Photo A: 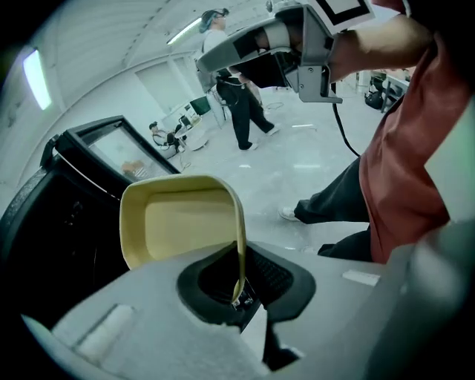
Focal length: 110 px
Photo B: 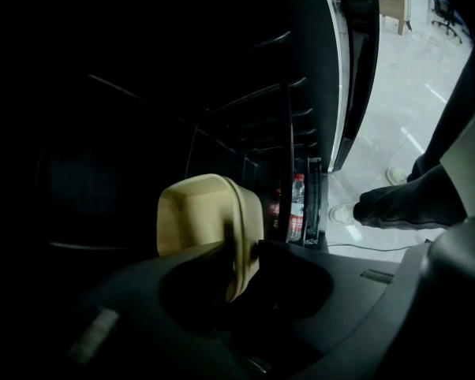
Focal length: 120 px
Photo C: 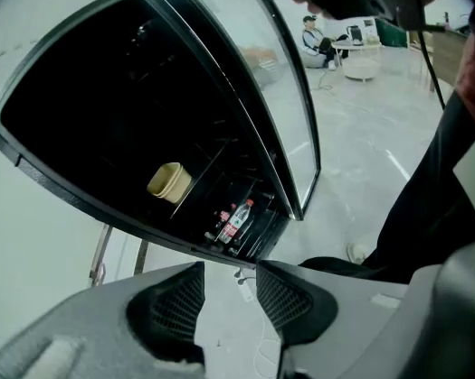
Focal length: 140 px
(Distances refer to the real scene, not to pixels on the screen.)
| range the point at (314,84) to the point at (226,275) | 2.23 meters. |
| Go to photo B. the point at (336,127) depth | 0.21 meters. |
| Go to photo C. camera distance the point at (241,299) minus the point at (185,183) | 0.23 meters. |
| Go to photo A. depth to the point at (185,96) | 3.05 meters. |
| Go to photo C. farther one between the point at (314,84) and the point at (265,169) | The point at (314,84). |
